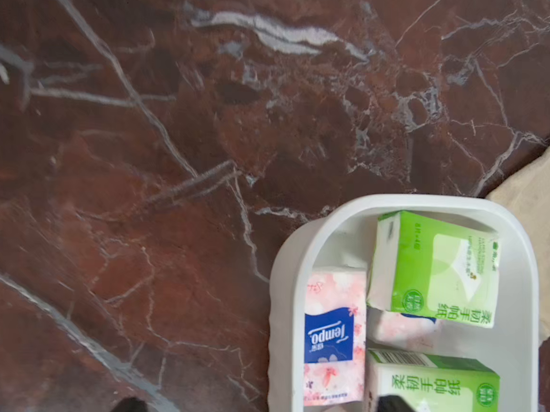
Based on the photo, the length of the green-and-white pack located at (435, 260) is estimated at 74 mm.
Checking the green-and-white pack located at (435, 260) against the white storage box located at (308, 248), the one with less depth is the white storage box.
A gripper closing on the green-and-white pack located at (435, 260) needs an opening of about 50 mm.
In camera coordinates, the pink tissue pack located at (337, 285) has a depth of 188 mm.
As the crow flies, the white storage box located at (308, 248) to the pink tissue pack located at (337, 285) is 53 mm.
